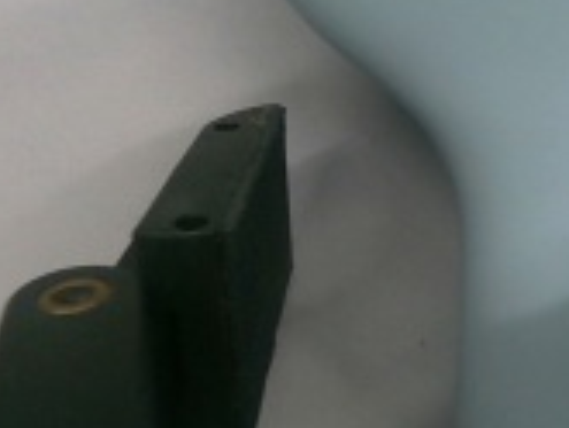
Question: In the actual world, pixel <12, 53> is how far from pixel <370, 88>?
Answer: ~5.5 centimeters

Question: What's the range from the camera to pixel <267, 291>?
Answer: Approximately 8.0 centimeters.

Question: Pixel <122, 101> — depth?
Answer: Roughly 11.8 centimeters from the viewpoint.

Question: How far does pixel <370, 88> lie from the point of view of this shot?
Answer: I'd estimate 11.1 centimeters.

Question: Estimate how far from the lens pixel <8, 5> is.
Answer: It's about 12.3 centimeters away.

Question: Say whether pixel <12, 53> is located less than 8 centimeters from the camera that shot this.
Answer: no

